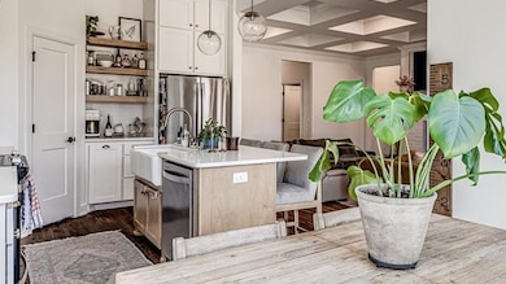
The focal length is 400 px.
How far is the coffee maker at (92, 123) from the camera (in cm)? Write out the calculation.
Edges: (92, 109), (92, 136)
Actual size ≈ 36.2 cm
Apparent size = 136 - 109 = 27 px
Depth = focal length × actual size / apparent size = 400 × 36.2 / 27 = 536.3 cm
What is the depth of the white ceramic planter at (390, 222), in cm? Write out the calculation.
Edges: (378, 186), (379, 267)
Actual size ≈ 25.5 cm
Apparent size = √((379 - 378)² + (267 - 186)²) = 81 px
Depth = focal length × actual size / apparent size = 400 × 25.5 / 81 = 125.9 cm
